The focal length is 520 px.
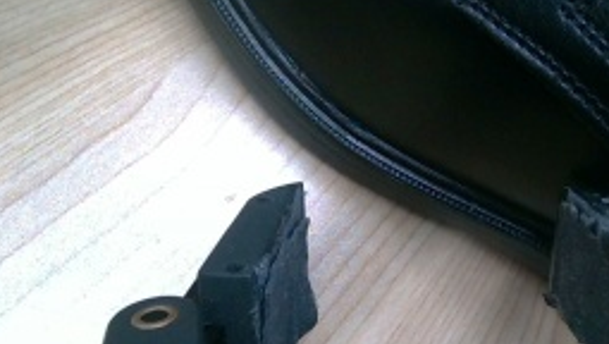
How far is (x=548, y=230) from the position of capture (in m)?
0.10

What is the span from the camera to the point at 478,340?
5.01 inches

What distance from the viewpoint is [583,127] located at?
8.2 centimetres

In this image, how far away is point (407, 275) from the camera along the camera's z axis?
0.431ft

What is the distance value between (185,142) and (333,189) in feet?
0.13

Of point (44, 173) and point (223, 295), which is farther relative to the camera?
point (44, 173)

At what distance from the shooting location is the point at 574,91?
0.261 ft

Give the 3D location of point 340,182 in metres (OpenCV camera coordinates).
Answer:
(0.010, 0.003, 0.139)

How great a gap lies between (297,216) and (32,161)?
0.07m

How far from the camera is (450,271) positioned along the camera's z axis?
13.4 cm

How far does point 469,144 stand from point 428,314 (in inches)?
1.93

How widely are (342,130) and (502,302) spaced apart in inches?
2.48

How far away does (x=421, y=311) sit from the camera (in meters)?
0.13

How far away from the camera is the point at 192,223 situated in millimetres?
129

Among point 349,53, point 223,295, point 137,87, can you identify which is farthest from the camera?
point 137,87

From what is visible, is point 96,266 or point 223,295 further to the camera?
point 96,266

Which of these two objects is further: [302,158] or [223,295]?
[302,158]

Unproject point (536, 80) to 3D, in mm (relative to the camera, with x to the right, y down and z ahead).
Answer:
(38, -15, 83)

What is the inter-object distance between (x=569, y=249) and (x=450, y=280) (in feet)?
0.16

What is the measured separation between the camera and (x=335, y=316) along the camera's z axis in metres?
0.12

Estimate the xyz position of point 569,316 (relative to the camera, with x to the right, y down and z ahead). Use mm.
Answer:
(49, 27, 89)

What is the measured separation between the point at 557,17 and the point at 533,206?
3.6cm

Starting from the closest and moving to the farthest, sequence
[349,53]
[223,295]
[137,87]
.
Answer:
[223,295] < [349,53] < [137,87]
